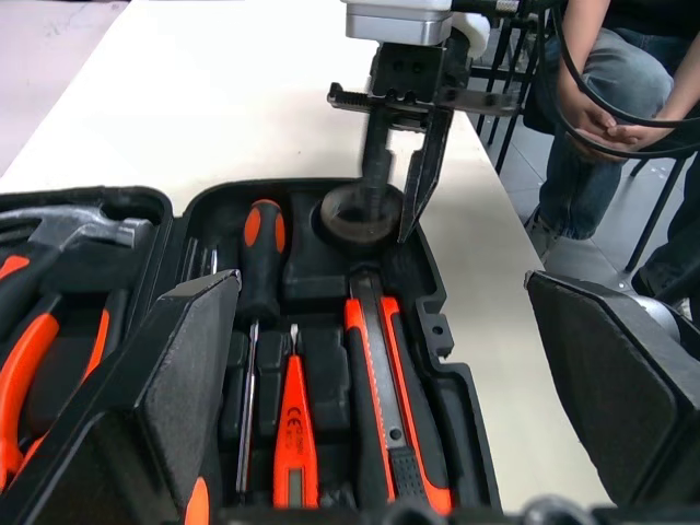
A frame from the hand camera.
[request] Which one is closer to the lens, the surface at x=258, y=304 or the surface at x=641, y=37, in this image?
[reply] surface at x=258, y=304
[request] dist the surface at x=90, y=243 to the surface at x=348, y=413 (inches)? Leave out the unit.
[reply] 6.7
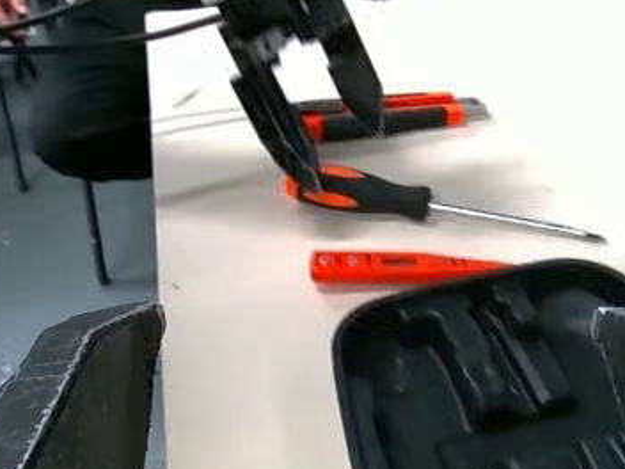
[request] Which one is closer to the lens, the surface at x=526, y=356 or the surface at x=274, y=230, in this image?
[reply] surface at x=526, y=356
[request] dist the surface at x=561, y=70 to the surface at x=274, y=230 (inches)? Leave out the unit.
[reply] 10.4
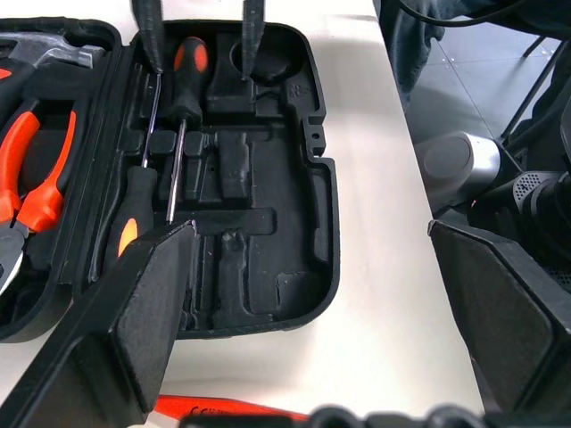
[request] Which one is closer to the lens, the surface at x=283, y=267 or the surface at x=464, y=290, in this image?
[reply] surface at x=464, y=290
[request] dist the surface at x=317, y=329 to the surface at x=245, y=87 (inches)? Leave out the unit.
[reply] 6.8
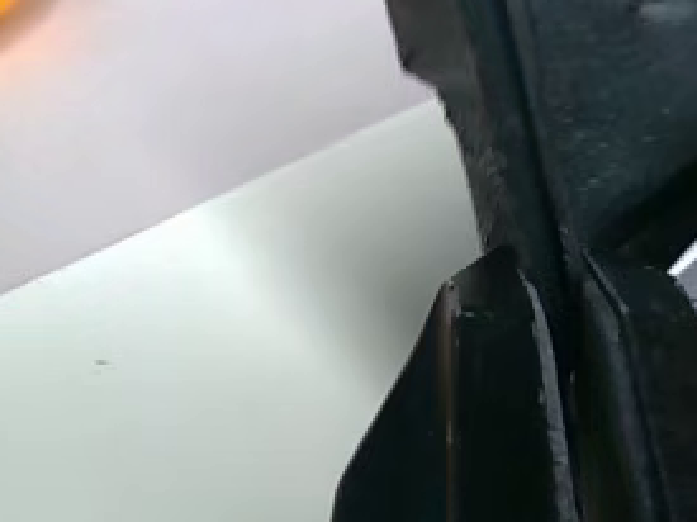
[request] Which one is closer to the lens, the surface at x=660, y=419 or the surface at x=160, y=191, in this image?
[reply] surface at x=660, y=419
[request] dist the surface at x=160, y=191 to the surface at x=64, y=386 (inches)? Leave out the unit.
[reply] 2.6
